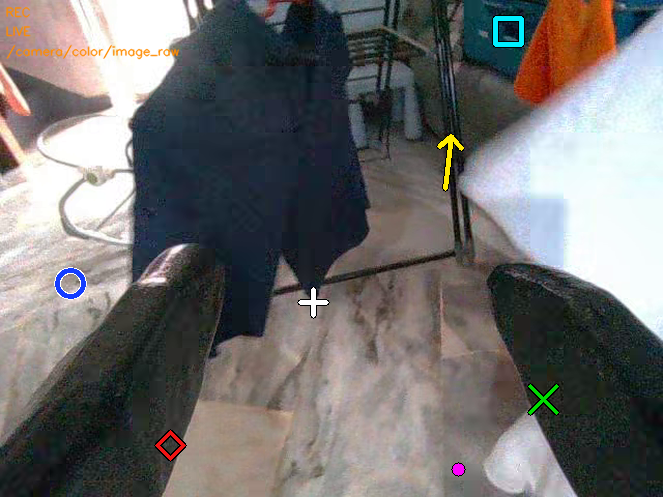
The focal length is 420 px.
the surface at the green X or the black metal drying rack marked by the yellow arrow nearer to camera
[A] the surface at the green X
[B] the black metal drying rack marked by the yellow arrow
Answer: A
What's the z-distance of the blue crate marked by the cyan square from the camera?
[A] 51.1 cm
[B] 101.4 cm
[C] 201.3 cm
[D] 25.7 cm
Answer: B
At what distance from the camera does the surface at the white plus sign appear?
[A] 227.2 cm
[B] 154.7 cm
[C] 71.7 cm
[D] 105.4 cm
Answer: D
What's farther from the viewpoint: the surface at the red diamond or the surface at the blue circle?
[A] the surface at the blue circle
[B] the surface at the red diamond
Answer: A
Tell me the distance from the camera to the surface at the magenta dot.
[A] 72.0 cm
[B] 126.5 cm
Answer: A
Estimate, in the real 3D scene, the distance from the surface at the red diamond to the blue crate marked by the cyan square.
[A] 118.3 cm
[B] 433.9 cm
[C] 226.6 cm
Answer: A
